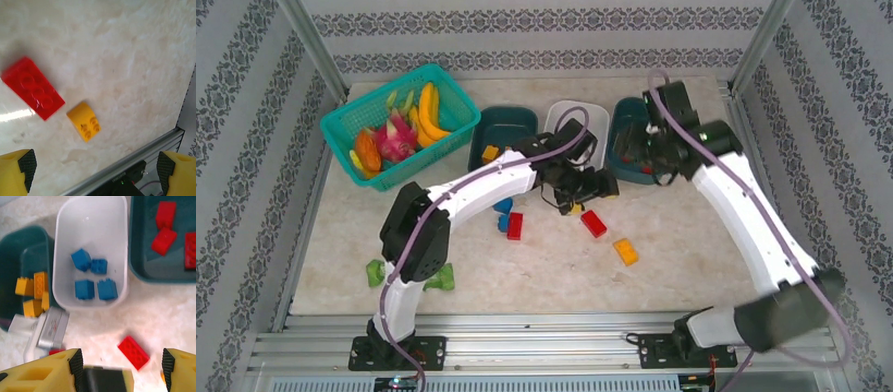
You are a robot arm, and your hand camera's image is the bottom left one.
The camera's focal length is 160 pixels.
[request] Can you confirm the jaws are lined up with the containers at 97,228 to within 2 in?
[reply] no
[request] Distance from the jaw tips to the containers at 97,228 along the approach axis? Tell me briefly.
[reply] Around 13.9 in forward.
